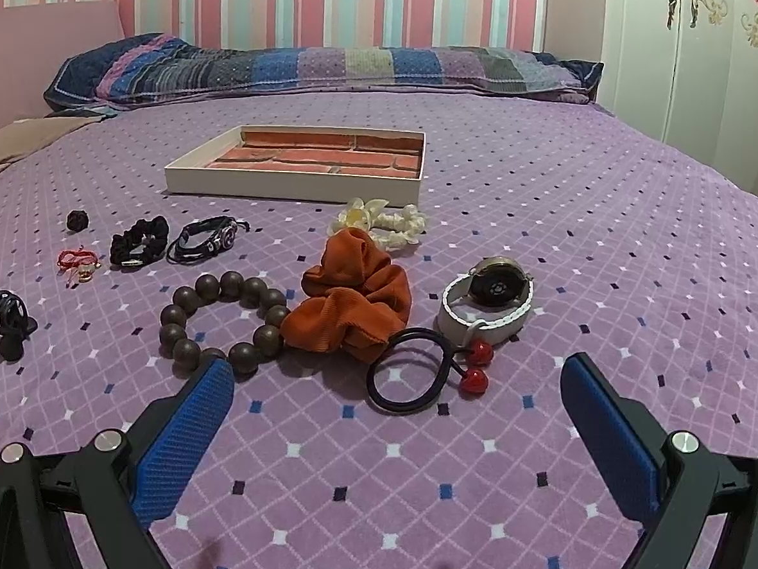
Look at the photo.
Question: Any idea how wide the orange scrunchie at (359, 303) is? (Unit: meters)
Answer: Best guess: 0.074 meters.

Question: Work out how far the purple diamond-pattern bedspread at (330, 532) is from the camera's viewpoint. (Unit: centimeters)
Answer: About 15.3 centimeters.

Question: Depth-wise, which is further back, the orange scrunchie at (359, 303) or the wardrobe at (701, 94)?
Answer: It would be the wardrobe.

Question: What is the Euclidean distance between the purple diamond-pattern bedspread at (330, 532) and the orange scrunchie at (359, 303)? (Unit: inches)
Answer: About 4.9 inches.

